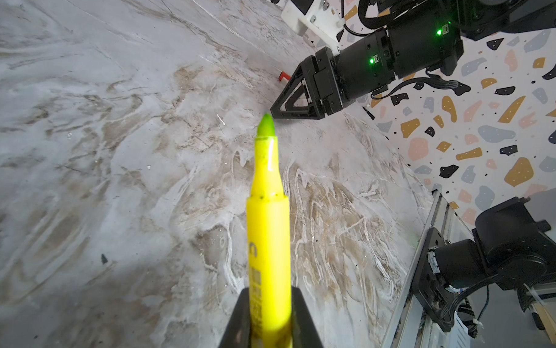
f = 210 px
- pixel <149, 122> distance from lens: 8.2 inches.
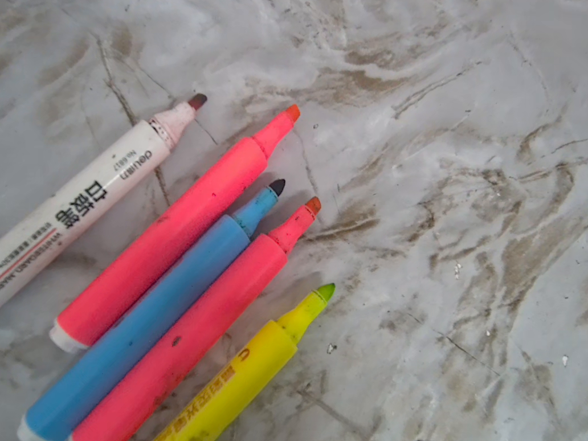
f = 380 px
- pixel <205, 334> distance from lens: 5.4 inches.
